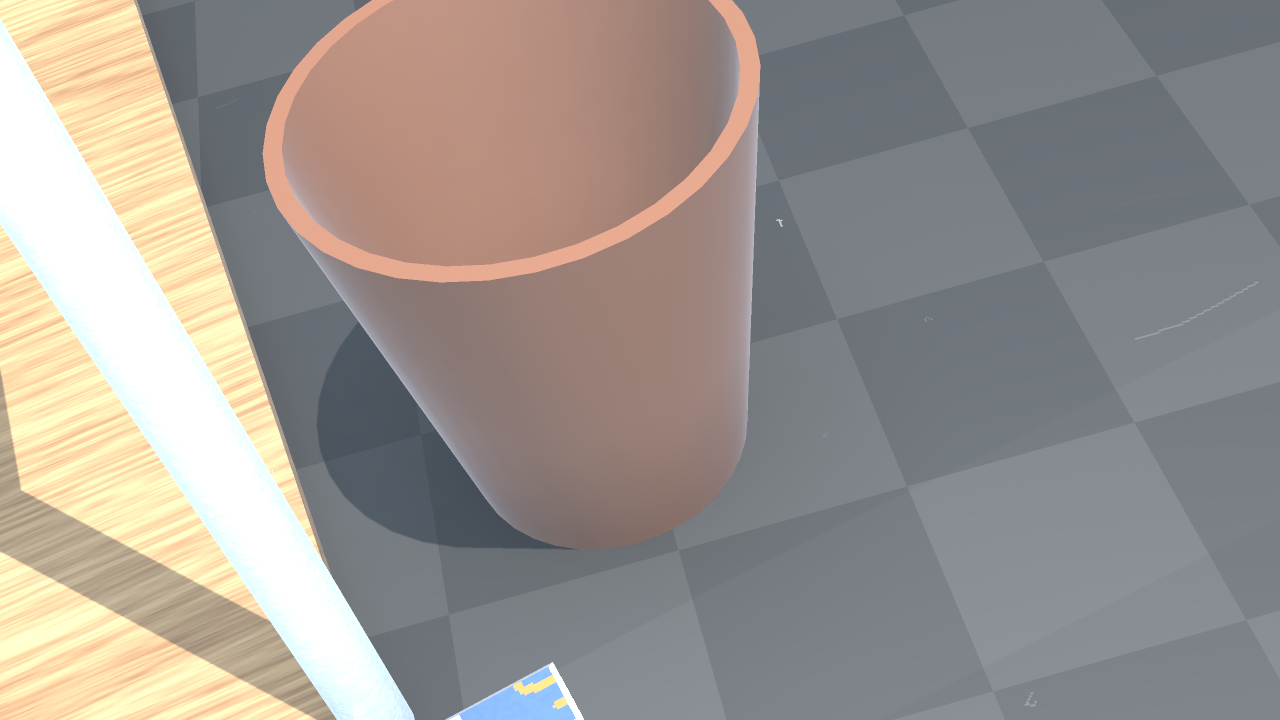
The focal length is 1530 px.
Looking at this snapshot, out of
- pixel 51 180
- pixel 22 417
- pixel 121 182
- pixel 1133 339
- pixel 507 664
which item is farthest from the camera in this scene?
pixel 121 182

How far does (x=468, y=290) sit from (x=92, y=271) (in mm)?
55

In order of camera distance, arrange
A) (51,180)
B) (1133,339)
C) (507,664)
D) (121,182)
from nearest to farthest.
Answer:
(51,180)
(507,664)
(1133,339)
(121,182)

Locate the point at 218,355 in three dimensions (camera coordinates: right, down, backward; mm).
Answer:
(-88, -1, -319)

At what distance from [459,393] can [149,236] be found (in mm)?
141

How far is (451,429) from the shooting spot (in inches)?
10.02

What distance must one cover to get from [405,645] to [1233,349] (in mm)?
161

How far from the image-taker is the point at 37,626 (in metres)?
0.282

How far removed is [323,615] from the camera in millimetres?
228

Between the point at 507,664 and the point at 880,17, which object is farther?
the point at 880,17

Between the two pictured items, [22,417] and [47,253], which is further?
[22,417]

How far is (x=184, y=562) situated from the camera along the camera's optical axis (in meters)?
0.286

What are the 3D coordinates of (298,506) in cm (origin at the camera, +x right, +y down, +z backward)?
(-6.4, 2.8, -29.0)

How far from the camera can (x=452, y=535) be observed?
28.7cm

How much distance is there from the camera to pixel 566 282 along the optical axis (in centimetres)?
21.1

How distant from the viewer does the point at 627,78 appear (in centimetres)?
26.7

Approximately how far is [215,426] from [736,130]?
3.26 inches

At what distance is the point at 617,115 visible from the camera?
0.897ft

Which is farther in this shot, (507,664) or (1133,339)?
(1133,339)

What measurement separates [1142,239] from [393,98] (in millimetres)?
150

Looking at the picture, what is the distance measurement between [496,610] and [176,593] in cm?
6.0

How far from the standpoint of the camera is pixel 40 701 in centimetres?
27.1

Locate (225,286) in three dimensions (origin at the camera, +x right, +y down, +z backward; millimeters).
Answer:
(-90, -16, -332)
